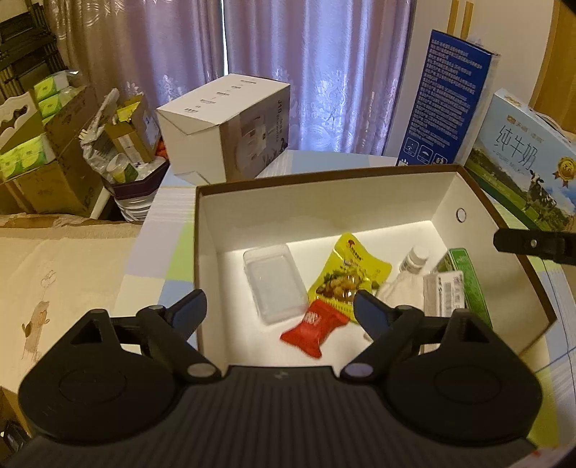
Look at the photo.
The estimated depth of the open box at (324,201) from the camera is 30.6 cm.
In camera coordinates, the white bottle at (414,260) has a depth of 29.8 cm.
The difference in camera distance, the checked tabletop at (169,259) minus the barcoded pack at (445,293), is 10.6 cm.
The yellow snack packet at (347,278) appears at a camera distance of 30.6 cm.
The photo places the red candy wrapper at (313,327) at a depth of 26.4 cm.
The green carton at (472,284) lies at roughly 25.3 cm from the camera.
